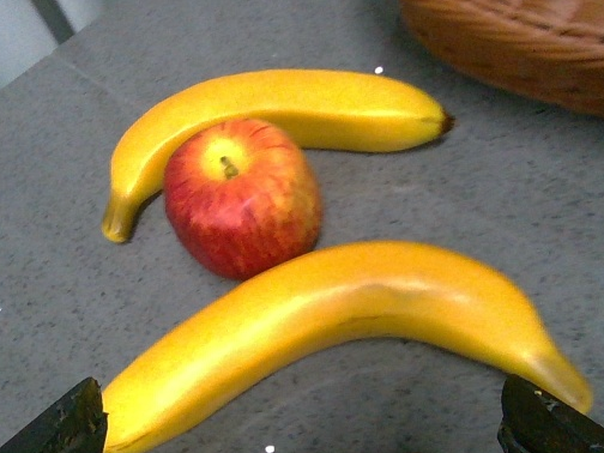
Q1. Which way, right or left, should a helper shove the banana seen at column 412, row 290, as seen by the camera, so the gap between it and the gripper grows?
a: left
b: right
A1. b

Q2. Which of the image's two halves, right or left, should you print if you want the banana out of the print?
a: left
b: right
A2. a

